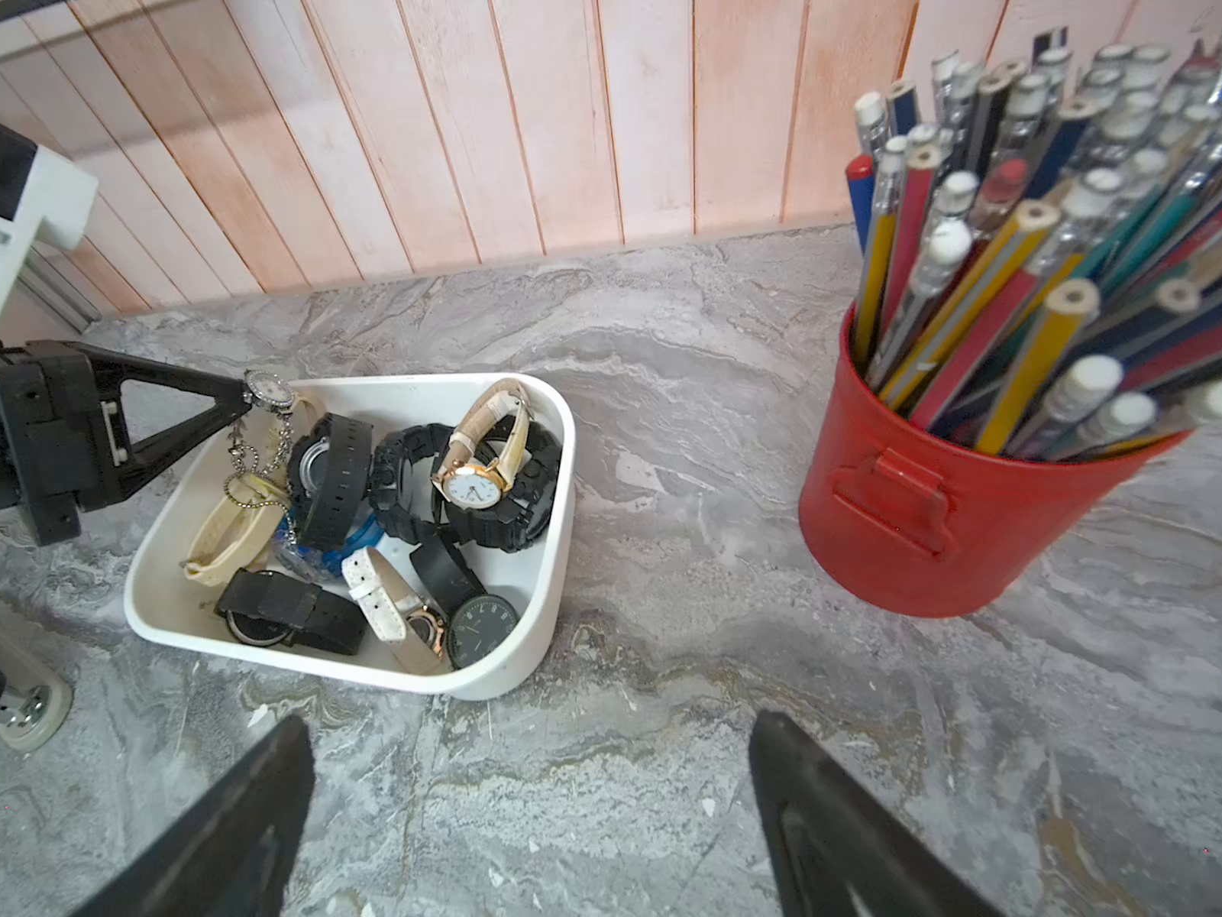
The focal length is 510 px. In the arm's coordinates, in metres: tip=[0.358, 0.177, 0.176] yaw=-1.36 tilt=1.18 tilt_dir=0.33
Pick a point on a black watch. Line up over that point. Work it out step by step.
Black watch: at (331, 453)
Where the gripper would land: (645, 842)
Gap right in the image ≈ -0.139 m
Gap up in the image ≈ 0.153 m
Image right, in the arm's axes = (cos(yaw), sin(yaw)) = (cos(-1.36), sin(-1.36)) = (0.209, -0.978)
Image up, in the arm's axes = (-sin(yaw), cos(yaw)) = (0.978, 0.209)
Move = gap right × image right + gap up × image up = -0.139 × (0.209, -0.978) + 0.153 × (0.978, 0.209) = (0.121, 0.168) m
New position = tip + move = (0.358, 0.177) + (0.121, 0.168) = (0.479, 0.345) m
Distance to move = √(0.121² + 0.168²) = 0.207 m
Lined up before the move (within 0.02 m)? 0.207 ≥ 0.02, so no
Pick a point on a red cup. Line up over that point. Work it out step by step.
Red cup: at (926, 520)
Where the gripper would land: (645, 842)
Gap right in the image ≈ 0.120 m
Gap up in the image ≈ 0.081 m
Image right, in the arm's axes = (cos(yaw), sin(yaw)) = (cos(-1.36), sin(-1.36)) = (0.209, -0.978)
Image up, in the arm's axes = (-sin(yaw), cos(yaw)) = (0.978, 0.209)
Move = gap right × image right + gap up × image up = 0.120 × (0.209, -0.978) + 0.081 × (0.978, 0.209) = (0.104, -0.100) m
New position = tip + move = (0.358, 0.177) + (0.104, -0.100) = (0.462, 0.077) m
Distance to move = √(0.104² + (-0.100)²) = 0.144 m
Lined up before the move (within 0.02 m)? 0.144 ≥ 0.02, so no
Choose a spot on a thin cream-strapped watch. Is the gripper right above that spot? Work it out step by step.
Thin cream-strapped watch: at (473, 485)
Where the gripper would land: (645, 842)
Gap right in the image ≈ -0.064 m
Gap up in the image ≈ 0.134 m
Image right, in the arm's axes = (cos(yaw), sin(yaw)) = (cos(-1.36), sin(-1.36)) = (0.209, -0.978)
Image up, in the arm's axes = (-sin(yaw), cos(yaw)) = (0.978, 0.209)
Move = gap right × image right + gap up × image up = -0.064 × (0.209, -0.978) + 0.134 × (0.978, 0.209) = (0.118, 0.091) m
New position = tip + move = (0.358, 0.177) + (0.118, 0.091) = (0.476, 0.268) m
Distance to move = √(0.118² + 0.091²) = 0.149 m
Lined up (within 0.02 m)? 0.149 ≥ 0.02, so no
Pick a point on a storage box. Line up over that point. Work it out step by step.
Storage box: at (167, 606)
Where the gripper would land: (645, 842)
Gap right in the image ≈ -0.251 m
Gap up in the image ≈ 0.100 m
Image right, in the arm's axes = (cos(yaw), sin(yaw)) = (cos(-1.36), sin(-1.36)) = (0.209, -0.978)
Image up, in the arm's axes = (-sin(yaw), cos(yaw)) = (0.978, 0.209)
Move = gap right × image right + gap up × image up = -0.251 × (0.209, -0.978) + 0.100 × (0.978, 0.209) = (0.045, 0.266) m
New position = tip + move = (0.358, 0.177) + (0.045, 0.266) = (0.403, 0.443) m
Distance to move = √(0.045² + 0.266²) = 0.270 m
Lined up before the move (within 0.02 m)? 0.270 ≥ 0.02, so no
